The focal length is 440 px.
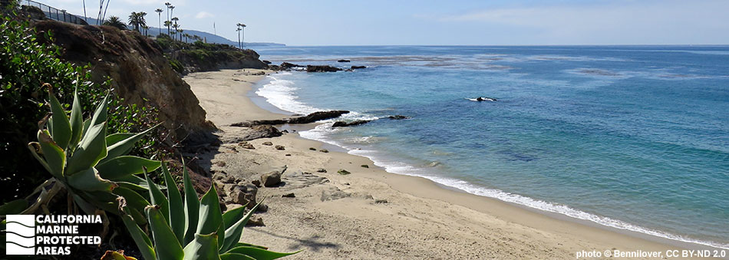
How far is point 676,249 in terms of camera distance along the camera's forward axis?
440 inches

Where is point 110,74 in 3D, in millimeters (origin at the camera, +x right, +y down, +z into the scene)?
(-6871, -1518, 11969)

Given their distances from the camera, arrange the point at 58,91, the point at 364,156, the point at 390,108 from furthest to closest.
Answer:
the point at 390,108 → the point at 364,156 → the point at 58,91

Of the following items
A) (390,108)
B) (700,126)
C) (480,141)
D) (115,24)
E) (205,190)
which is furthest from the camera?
(115,24)

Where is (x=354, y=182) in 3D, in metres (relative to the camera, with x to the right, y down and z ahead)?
(-0.35, 1.77, 15.02)

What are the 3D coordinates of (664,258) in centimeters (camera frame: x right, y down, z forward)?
(714, 307, 1053)

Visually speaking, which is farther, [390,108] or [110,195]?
[390,108]

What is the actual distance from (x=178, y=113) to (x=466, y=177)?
11.0 m

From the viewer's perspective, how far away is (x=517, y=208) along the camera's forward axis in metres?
13.9

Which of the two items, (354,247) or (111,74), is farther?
(111,74)

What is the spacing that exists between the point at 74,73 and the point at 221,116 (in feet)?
71.5

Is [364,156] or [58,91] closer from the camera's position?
[58,91]

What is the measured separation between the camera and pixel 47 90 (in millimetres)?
4301

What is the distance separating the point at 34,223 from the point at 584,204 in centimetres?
1482

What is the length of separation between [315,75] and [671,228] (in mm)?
60901

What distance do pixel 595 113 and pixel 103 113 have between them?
35.5 metres

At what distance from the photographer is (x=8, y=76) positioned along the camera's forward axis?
4098 mm

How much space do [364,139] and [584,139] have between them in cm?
1211

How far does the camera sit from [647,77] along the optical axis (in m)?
66.9

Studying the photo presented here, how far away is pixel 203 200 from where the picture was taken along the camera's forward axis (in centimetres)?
329

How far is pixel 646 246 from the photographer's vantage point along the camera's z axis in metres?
11.3

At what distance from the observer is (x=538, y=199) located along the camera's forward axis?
1489 cm

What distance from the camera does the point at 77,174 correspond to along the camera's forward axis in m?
3.22
